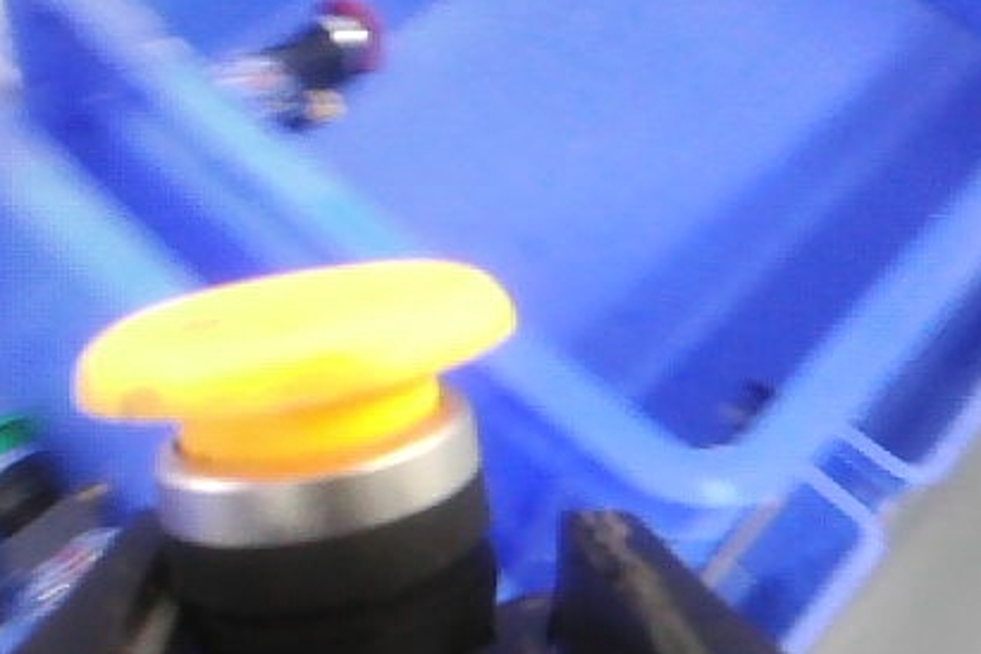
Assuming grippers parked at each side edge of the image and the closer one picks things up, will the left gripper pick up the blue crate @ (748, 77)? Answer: no
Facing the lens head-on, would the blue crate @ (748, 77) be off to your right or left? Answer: left
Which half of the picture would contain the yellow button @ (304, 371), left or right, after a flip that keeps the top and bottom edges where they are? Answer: right
